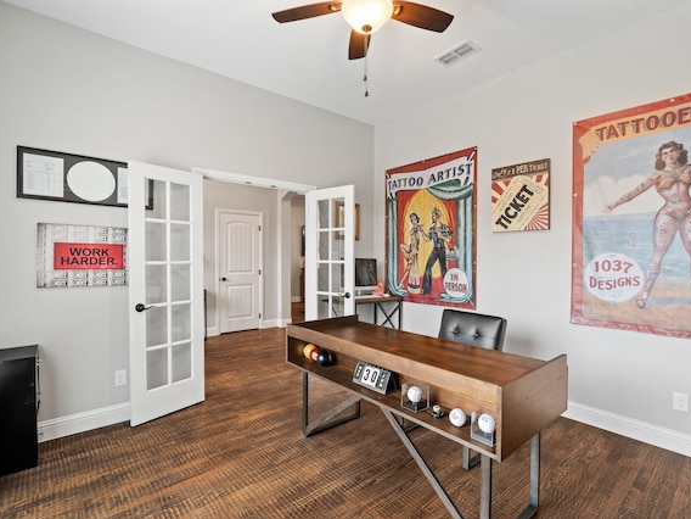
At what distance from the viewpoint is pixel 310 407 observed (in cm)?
311

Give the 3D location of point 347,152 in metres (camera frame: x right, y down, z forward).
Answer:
(0.02, -1.34, 4.46)

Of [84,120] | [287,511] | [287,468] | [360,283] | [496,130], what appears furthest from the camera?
[360,283]

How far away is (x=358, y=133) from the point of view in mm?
4569

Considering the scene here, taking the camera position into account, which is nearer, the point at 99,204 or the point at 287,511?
the point at 287,511

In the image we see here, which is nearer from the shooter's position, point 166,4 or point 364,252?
point 166,4

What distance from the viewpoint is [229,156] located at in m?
3.46

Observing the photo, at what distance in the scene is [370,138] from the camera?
185 inches

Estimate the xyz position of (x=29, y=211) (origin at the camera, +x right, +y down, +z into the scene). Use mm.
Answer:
(-2204, -336, 2483)

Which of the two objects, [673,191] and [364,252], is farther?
[364,252]

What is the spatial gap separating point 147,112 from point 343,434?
302 cm

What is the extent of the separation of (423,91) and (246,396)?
11.5 ft

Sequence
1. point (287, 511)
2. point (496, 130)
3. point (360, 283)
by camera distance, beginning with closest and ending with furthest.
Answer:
point (287, 511)
point (496, 130)
point (360, 283)

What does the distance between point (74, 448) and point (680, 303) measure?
13.9ft

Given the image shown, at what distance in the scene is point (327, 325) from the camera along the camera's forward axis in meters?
2.45

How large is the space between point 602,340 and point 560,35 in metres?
2.37

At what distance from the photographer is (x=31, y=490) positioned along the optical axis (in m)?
1.99

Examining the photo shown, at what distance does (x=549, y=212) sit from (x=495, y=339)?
141cm

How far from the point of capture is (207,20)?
257cm

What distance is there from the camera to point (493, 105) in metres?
3.43

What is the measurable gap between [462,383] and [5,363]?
2.59m

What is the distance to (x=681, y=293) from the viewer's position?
2.40 m

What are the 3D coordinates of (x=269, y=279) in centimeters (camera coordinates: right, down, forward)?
(-138, 37, 648)
